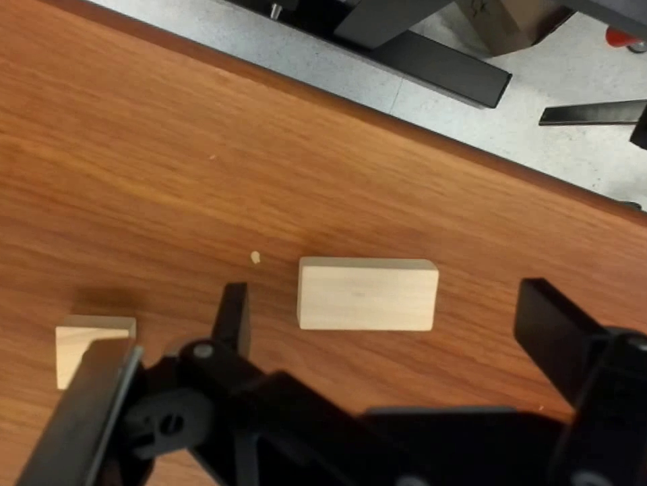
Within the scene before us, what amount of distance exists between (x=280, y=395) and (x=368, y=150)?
0.478 feet

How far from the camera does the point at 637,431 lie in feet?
0.279

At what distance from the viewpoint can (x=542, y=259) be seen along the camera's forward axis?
0.782 feet

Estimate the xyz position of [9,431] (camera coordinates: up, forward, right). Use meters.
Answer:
(-0.087, 0.222, -0.145)

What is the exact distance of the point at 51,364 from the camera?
0.716 ft

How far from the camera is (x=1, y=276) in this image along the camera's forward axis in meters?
0.207

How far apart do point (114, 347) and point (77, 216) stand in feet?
0.390

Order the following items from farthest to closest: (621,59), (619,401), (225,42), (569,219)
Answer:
(621,59) > (225,42) > (569,219) > (619,401)

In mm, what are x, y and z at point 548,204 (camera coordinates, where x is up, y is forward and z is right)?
(18, 233, 103)

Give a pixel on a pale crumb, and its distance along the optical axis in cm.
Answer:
[256, 258], 22.0 cm

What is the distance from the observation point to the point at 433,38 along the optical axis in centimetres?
93.8

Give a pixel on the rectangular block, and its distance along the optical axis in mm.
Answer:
(366, 298), 201 mm

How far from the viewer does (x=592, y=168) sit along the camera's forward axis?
104.9 centimetres

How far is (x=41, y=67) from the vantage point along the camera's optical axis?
0.193 meters

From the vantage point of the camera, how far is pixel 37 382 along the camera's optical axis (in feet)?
0.719

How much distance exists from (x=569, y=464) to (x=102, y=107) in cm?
19.8

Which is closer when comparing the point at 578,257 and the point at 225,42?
the point at 578,257

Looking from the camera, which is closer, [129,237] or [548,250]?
[129,237]

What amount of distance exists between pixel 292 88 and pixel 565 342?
0.141 m
